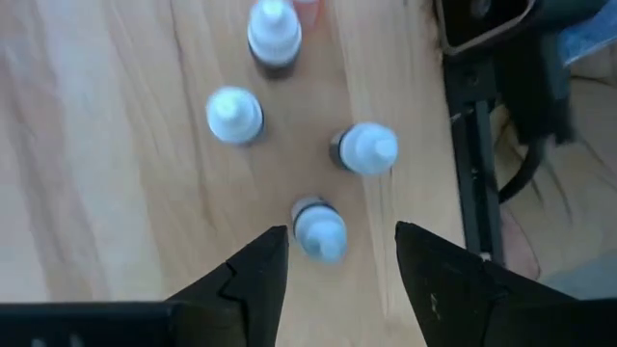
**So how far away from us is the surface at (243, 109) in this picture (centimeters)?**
Depth: 9.2 centimeters.

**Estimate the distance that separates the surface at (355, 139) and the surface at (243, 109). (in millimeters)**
Close to 36 millimeters.

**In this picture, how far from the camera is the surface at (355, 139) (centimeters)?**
About 10.1 centimeters.

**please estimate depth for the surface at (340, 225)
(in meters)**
The surface at (340, 225) sits about 0.102 meters away.

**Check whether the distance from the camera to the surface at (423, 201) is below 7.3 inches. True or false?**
True.

